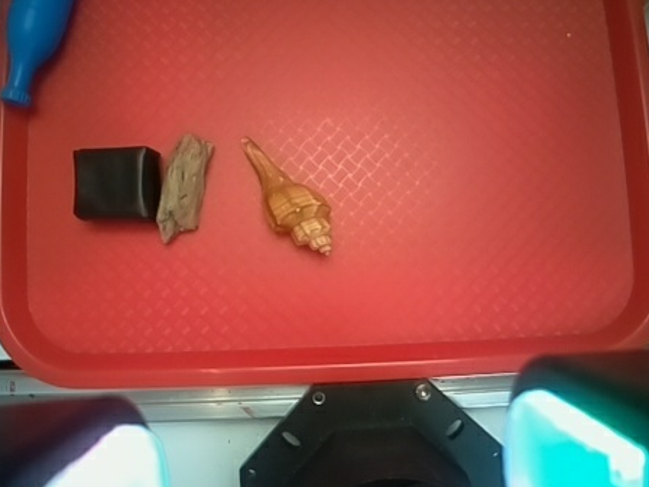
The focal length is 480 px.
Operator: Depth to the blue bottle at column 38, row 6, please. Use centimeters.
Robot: roughly 28.0 cm
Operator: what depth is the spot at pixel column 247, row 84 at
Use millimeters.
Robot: roughly 297 mm
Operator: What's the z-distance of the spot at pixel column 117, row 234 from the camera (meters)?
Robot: roughly 0.289 m
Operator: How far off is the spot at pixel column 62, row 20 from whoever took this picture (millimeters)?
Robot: roughly 291 mm
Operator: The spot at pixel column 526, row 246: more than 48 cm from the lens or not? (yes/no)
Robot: no
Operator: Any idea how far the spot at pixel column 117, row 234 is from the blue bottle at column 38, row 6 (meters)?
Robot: roughly 0.146 m
